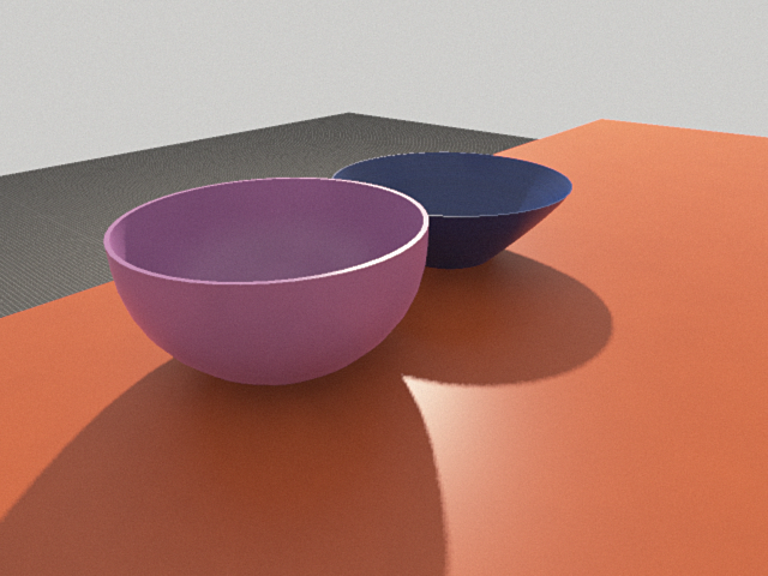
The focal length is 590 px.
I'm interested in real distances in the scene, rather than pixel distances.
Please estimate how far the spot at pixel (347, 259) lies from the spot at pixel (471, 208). 16.9 centimeters
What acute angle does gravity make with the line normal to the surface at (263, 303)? 89 degrees
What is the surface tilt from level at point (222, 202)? 87 degrees
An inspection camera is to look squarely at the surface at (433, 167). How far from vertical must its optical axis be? 51 degrees
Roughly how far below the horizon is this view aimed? 26 degrees
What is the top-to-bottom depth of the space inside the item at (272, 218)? 7.4 centimeters
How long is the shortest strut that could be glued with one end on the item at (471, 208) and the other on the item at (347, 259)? 1.3 centimeters
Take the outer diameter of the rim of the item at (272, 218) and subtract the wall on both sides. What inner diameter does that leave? 15.5 centimeters
